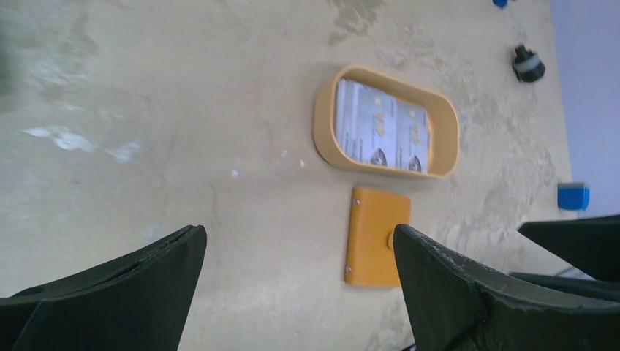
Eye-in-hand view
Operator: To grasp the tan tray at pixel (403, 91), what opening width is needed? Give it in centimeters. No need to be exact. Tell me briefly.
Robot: About 11 centimetres across.
